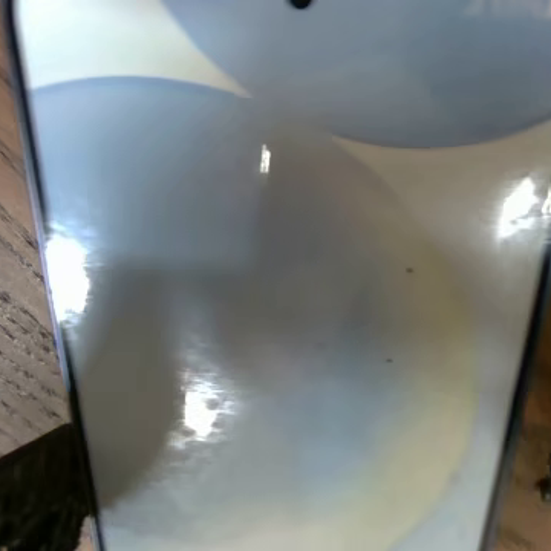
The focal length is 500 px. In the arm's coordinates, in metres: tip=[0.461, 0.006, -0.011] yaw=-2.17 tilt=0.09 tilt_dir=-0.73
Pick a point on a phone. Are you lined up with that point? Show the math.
Phone: at (303, 167)
Where the gripper would land: (329, 442)
Gap right in the image ~ -0.004 m
Gap up in the image ~ 0.053 m
Image right, in the arm's axes = (cos(yaw), sin(yaw)) = (cos(-2.17), sin(-2.17)) = (-0.564, -0.826)
Image up, in the arm's axes = (-sin(yaw), cos(yaw)) = (0.826, -0.564)
Move = gap right * image right + gap up * image up = -0.004 * (-0.564, -0.826) + 0.053 * (0.826, -0.564) = (0.046, -0.027) m
Goal = tip + move = (0.461, 0.006) + (0.046, -0.027) = (0.507, -0.021) m
Distance to move = sqrt(0.046**2 + (-0.027)**2) = 0.053 m
Lined up (within 0.02 m)? 0.053 >= 0.02, so no
